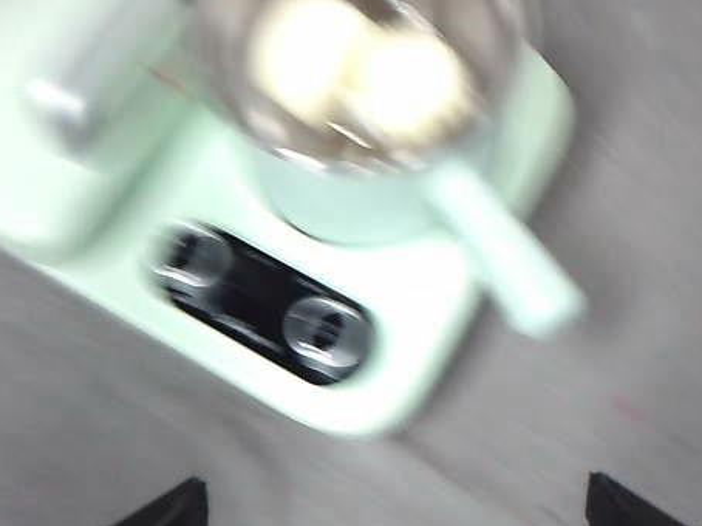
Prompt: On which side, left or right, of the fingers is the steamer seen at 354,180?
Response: Left

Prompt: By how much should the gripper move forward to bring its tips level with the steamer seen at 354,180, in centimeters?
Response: 20.7 cm

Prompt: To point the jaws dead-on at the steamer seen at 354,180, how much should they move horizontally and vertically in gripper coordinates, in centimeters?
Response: Left by 1.9 cm / up by 2.3 cm

